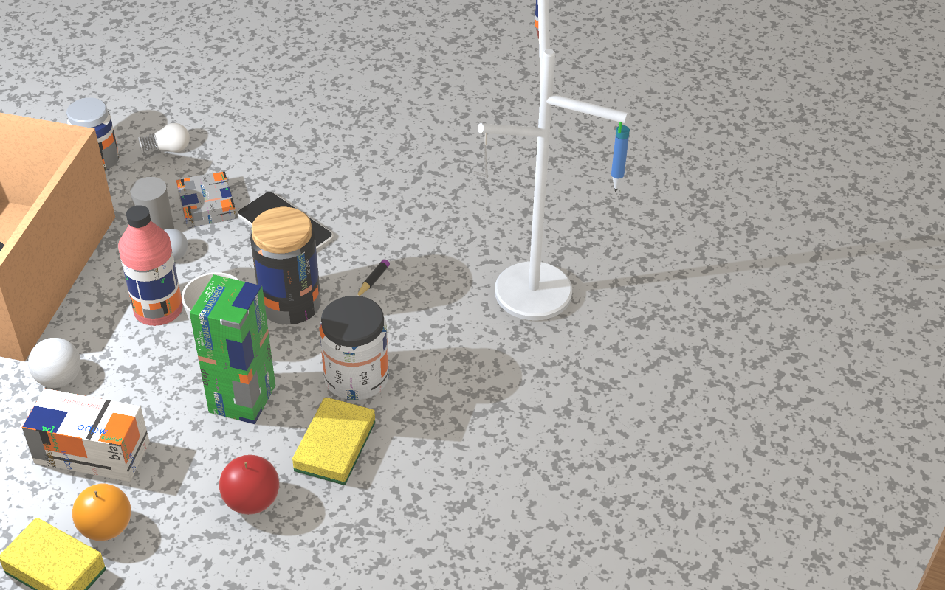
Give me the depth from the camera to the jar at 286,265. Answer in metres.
1.83 m
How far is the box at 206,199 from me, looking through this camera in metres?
2.06 m
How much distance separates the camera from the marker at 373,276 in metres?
1.97 m
